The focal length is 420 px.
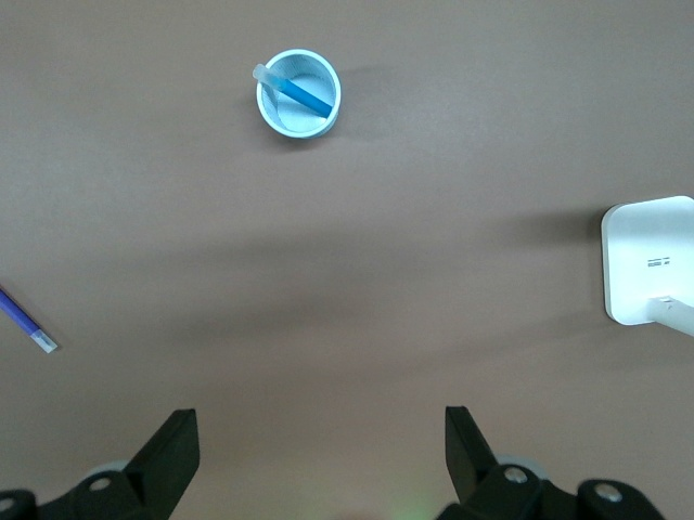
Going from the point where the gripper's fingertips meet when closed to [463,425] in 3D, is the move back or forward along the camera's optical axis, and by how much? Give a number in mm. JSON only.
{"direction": "back", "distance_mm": 33}

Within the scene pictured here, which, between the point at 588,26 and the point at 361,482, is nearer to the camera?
the point at 588,26

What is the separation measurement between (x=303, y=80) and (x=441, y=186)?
0.225m

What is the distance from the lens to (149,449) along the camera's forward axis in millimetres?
120

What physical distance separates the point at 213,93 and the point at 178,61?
2.28 inches

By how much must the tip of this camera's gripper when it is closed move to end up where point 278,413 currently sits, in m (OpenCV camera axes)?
(-0.097, 0.169, 0.468)

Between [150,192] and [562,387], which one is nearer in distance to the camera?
[150,192]

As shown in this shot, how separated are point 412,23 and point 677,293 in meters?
0.495

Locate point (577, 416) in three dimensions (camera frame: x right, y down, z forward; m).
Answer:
(0.341, 0.232, 0.623)

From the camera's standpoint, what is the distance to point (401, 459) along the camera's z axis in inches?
25.40

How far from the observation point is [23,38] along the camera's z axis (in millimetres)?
526

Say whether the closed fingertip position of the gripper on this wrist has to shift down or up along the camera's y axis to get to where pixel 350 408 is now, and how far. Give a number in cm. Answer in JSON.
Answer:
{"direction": "down", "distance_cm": 16.1}

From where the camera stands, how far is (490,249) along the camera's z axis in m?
0.573

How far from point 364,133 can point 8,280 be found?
54.6cm

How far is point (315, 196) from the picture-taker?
0.563 meters

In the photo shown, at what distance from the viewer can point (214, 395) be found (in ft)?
2.060

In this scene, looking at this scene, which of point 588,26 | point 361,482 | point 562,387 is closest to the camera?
point 588,26

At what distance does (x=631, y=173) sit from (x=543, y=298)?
198 millimetres

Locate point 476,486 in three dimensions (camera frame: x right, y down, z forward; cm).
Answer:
(3.4, 6.0, 11.1)

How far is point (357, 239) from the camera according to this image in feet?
1.884

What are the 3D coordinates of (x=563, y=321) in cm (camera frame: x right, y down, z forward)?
(30.3, 8.5, 59.2)

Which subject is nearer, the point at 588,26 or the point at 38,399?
the point at 588,26

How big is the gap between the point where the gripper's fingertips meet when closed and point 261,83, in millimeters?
392

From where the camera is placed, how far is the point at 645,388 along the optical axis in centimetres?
61.1

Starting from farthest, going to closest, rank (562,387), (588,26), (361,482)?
(361,482)
(562,387)
(588,26)

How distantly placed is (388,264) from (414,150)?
15.7 cm

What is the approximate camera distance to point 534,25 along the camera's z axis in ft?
1.685
